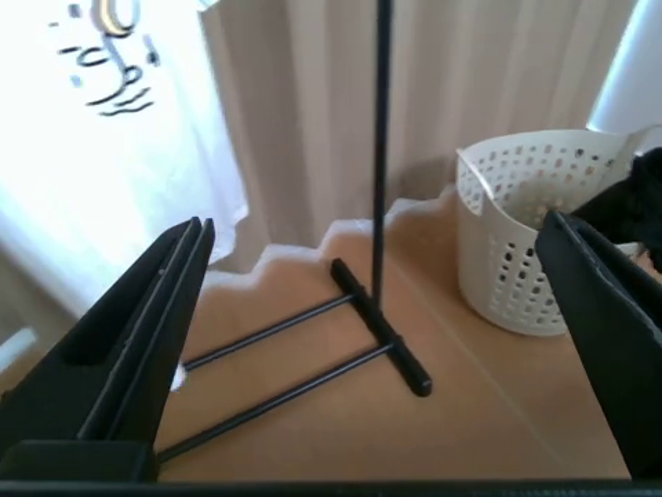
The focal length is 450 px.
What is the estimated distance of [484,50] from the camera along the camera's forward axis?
1.074m

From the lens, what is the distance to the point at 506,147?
1027mm

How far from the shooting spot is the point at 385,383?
94.6 centimetres

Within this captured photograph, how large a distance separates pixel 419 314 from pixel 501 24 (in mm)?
717

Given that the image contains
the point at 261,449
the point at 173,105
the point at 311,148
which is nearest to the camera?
the point at 173,105

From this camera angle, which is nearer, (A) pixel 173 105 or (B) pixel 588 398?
(A) pixel 173 105

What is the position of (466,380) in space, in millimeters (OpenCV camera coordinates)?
(289, 280, 941)

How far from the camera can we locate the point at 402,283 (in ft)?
3.755

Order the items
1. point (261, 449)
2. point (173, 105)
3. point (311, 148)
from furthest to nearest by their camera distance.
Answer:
1. point (311, 148)
2. point (261, 449)
3. point (173, 105)

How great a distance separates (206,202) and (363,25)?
50.8cm

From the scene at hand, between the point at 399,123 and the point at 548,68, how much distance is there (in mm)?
476

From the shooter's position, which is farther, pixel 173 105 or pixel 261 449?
pixel 261 449

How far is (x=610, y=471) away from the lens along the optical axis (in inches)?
30.98

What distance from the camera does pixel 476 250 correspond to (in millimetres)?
918

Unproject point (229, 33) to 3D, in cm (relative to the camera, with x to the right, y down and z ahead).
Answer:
(-18.7, -39.8, 83.3)

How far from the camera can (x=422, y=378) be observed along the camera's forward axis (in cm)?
91.6

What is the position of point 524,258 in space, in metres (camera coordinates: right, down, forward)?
(0.360, 0.019, 0.819)

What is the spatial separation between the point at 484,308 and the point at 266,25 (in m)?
0.743

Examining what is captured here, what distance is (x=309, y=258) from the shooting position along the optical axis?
4.028 ft

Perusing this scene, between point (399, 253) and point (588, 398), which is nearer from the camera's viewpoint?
point (588, 398)

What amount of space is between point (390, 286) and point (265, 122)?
500 millimetres

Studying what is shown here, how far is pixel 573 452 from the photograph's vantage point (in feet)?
2.700

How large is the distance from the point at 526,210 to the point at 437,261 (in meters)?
0.262
